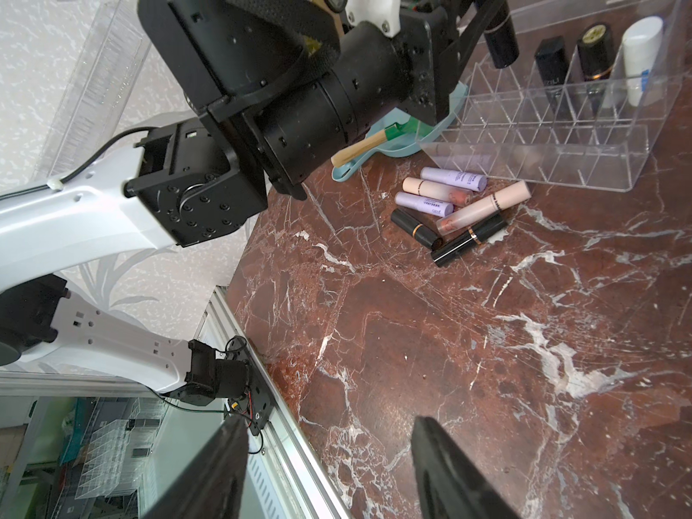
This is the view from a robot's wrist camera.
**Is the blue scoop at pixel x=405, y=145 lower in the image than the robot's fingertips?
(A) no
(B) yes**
A

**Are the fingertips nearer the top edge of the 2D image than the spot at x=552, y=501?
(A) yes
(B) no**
A

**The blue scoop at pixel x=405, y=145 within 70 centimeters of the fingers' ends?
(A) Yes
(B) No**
A

